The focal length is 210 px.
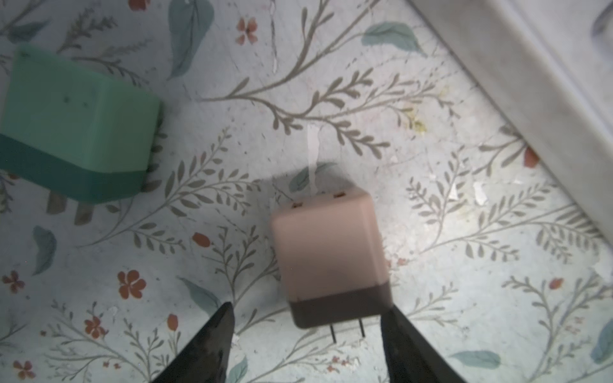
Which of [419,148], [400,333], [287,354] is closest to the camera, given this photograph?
[400,333]

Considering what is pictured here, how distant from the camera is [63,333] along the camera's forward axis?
0.123 metres

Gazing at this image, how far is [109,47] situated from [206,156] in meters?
0.061

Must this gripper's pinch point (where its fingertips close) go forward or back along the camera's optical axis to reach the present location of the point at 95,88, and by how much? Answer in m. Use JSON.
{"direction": "back", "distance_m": 0.019}

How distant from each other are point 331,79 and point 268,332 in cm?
12.2

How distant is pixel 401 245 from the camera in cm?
10.4

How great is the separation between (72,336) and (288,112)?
170 mm

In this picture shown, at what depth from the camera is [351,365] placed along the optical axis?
0.116 m

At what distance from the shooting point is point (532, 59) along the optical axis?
6.4 cm

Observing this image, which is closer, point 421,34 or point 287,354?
point 421,34

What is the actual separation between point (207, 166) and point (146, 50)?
0.176 feet

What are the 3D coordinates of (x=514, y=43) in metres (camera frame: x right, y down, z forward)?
(0.062, -0.041, 0.064)

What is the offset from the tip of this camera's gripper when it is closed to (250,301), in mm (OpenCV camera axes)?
(-29, 3, 19)

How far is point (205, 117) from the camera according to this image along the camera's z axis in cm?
9.9

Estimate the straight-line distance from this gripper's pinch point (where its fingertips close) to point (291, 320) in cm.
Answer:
2.5

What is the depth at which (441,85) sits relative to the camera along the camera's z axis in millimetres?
92

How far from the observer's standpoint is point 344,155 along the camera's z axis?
9.9cm

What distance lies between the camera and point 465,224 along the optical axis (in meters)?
0.101

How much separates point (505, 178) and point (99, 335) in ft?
0.734

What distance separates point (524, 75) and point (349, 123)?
58 mm

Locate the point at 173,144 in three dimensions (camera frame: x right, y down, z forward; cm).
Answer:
(-6.3, -2.1, 10.2)

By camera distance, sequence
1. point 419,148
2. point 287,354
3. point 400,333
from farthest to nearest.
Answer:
point 287,354 > point 419,148 > point 400,333

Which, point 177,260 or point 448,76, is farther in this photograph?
point 177,260

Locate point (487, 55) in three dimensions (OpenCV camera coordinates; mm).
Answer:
(63, -44, 75)

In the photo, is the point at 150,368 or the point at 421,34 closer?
the point at 421,34

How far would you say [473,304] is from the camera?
0.107 metres

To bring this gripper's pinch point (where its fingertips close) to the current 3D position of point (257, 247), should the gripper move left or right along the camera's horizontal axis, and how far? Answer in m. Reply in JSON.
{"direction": "left", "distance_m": 0.024}
